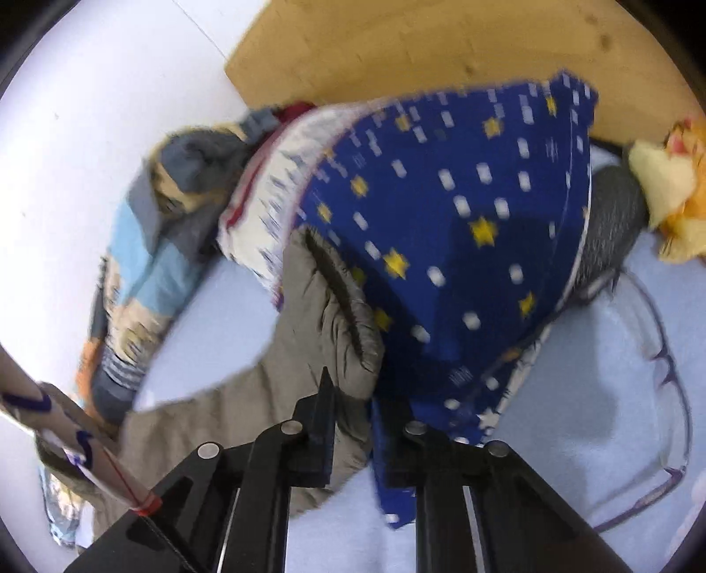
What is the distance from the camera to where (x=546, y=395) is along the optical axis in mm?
123

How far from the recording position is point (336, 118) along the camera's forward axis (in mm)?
294

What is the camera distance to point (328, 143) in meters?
0.255

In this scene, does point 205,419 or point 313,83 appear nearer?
point 205,419

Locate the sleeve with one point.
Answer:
[327, 318]

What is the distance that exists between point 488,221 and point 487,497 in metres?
0.128

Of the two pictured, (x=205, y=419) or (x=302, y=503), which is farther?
(x=205, y=419)

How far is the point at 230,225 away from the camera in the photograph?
43.1 cm

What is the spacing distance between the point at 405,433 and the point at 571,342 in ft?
0.443

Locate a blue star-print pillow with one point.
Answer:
(450, 229)

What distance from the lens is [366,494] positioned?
0.154 m

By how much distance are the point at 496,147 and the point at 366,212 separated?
0.098 m

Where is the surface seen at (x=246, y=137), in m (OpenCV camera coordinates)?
(-0.208, -0.342, 0.451)

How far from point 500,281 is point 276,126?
1.722ft

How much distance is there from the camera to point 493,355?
0.428 ft

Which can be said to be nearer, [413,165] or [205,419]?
[413,165]

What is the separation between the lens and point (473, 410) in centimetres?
13.6

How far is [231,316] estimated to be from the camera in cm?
36.5

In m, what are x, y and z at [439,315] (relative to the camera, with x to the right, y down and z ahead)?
(0.048, 0.006, 0.137)
